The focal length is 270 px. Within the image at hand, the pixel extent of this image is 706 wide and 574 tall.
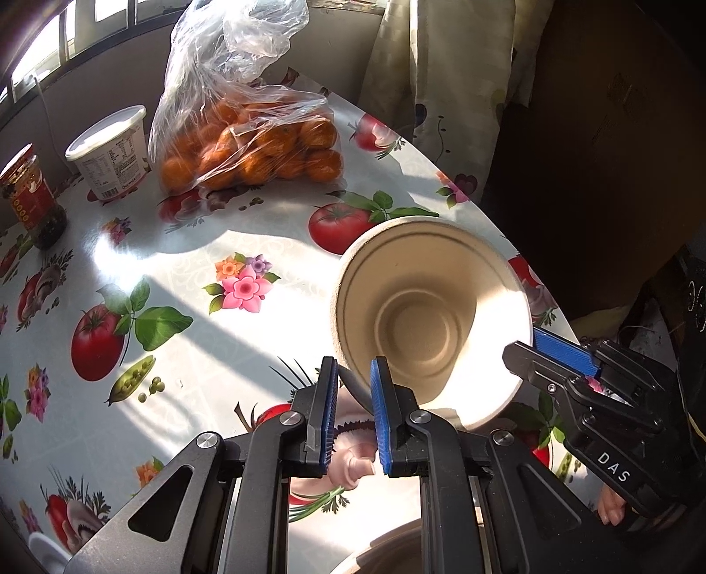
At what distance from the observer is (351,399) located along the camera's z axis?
6.50 inches

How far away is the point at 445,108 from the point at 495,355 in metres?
0.39

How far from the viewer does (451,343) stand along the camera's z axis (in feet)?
0.60

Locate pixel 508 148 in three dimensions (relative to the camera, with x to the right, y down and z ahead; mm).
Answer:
(507, -476, 670)

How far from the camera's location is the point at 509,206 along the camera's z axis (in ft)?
2.54

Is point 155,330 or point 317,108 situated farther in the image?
point 317,108

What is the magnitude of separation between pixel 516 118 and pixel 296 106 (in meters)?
0.76

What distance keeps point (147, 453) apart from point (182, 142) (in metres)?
0.28

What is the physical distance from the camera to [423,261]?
0.17 metres

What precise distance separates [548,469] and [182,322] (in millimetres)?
218

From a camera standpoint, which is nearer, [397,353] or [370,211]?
[397,353]

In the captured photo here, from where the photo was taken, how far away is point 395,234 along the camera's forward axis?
0.16 m

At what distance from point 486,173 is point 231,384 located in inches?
19.50

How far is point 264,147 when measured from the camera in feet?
0.72

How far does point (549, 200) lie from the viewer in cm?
65.2

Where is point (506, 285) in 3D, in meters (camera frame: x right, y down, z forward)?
(0.104, -0.007, 0.161)

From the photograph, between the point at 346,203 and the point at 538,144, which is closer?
the point at 346,203

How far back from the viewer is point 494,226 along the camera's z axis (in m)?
0.24

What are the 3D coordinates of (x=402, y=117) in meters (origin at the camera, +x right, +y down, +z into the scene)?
(0.117, -0.408, 0.515)

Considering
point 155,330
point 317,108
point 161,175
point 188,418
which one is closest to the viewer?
point 188,418

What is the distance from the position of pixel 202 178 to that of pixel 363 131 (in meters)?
0.21

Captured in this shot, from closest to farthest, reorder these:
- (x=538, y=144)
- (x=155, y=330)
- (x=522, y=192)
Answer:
1. (x=155, y=330)
2. (x=538, y=144)
3. (x=522, y=192)

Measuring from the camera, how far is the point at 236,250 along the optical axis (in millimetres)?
209
